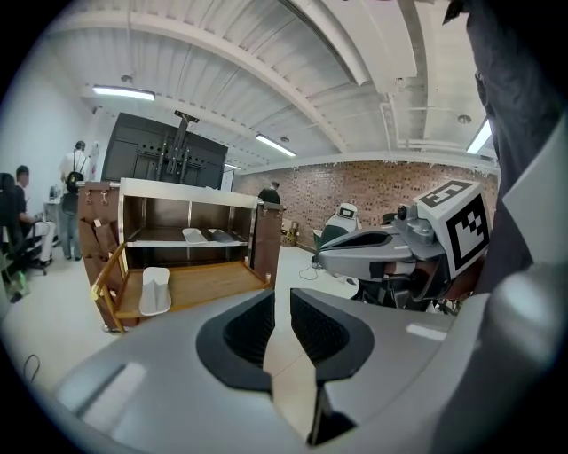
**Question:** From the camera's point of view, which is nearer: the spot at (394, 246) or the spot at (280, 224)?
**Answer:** spot at (394, 246)

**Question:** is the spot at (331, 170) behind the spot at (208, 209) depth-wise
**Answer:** Yes.

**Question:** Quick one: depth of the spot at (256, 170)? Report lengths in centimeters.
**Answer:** 552.5

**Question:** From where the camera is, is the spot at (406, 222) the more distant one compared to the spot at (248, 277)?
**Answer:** No.

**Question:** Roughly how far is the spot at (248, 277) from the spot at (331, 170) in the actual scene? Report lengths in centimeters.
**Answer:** 351.9

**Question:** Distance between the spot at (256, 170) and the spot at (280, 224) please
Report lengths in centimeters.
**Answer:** 523.3

